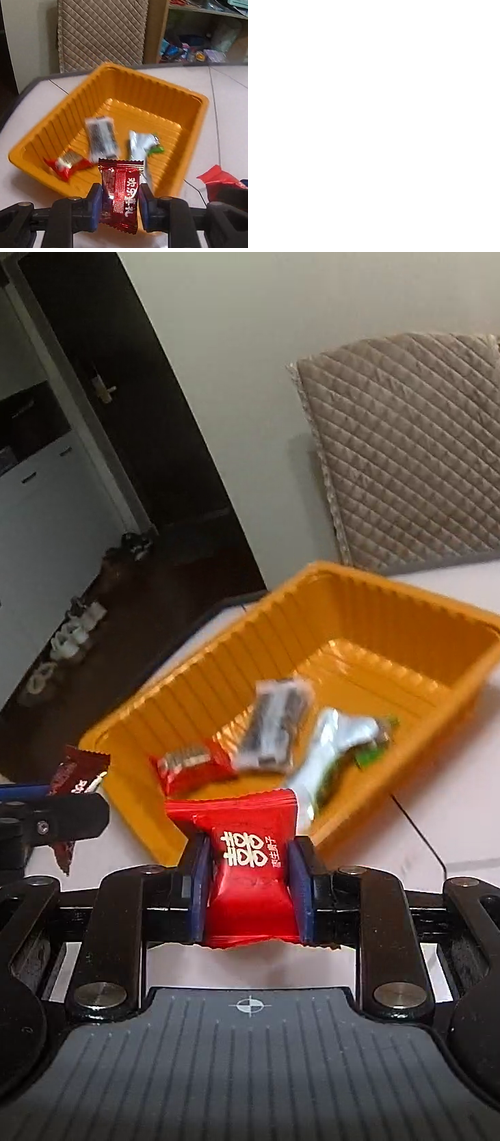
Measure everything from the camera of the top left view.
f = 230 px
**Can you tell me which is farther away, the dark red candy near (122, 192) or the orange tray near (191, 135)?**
orange tray

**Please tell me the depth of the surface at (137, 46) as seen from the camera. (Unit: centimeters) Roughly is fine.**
113

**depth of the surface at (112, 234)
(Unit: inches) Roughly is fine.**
11

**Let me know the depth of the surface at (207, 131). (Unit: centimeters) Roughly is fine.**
43

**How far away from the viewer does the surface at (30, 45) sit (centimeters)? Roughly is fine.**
123

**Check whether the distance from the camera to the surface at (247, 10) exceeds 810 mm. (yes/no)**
Yes

